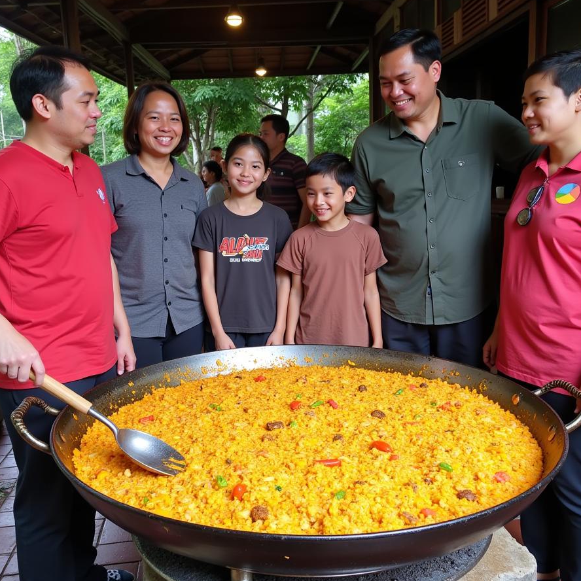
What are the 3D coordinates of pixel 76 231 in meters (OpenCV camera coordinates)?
(-0.68, -0.19, 1.75)

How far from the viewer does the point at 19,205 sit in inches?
62.7

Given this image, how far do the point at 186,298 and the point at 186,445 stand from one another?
113 centimetres

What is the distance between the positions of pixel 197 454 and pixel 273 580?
0.35m

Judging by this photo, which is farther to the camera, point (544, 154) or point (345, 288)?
point (345, 288)

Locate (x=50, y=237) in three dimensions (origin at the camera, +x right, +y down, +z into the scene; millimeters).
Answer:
(-730, -162, 1677)

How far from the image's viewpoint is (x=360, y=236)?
2455mm

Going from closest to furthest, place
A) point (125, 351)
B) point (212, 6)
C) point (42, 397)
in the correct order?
point (42, 397), point (125, 351), point (212, 6)

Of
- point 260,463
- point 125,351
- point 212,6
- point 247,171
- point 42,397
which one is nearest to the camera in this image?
point 260,463

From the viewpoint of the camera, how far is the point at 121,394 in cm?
173

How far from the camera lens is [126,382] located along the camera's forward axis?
69.0 inches

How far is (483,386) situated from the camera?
1741mm

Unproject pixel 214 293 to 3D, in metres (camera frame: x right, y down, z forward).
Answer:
(-0.35, 0.01, 2.57)

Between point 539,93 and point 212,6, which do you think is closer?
point 539,93

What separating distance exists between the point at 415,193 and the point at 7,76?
1.68 m

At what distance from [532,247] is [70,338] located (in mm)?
1529

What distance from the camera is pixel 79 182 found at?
184cm

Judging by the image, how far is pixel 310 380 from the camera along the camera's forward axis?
1.92m

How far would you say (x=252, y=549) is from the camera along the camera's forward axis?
0.95m

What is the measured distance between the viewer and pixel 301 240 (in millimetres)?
2521

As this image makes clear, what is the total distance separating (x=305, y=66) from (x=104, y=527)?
1008 centimetres

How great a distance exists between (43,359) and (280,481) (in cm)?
89
